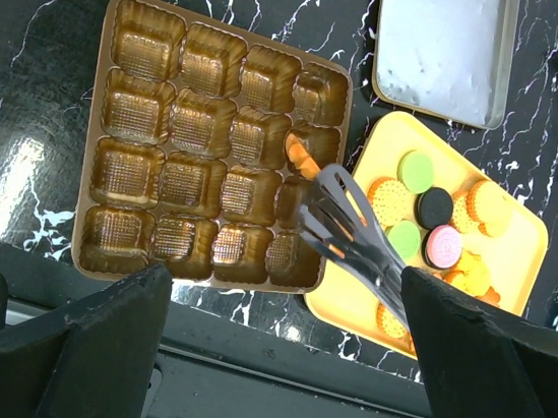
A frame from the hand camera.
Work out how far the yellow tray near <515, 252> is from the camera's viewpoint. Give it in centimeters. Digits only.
48.5
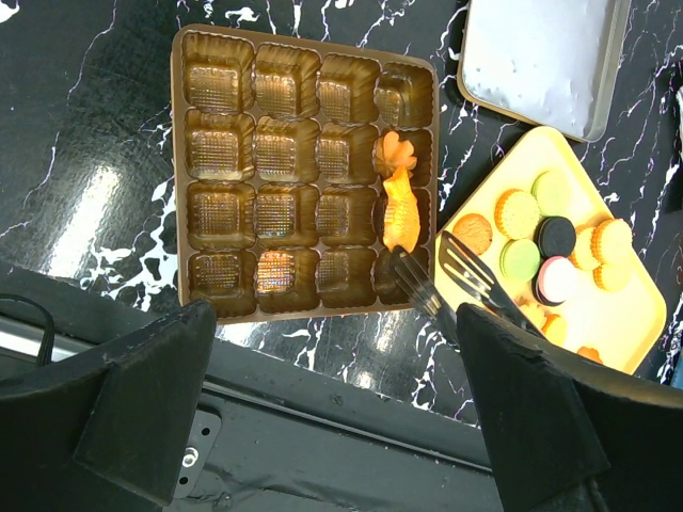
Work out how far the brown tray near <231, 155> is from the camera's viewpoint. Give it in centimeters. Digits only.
29.6
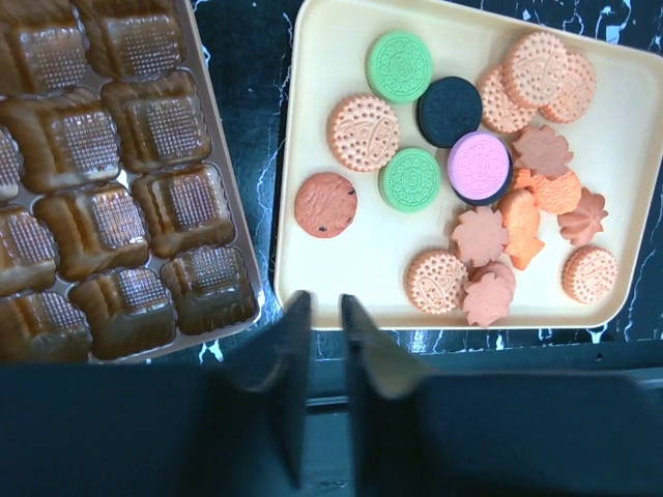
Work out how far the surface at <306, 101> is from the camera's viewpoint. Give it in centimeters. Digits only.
25.4
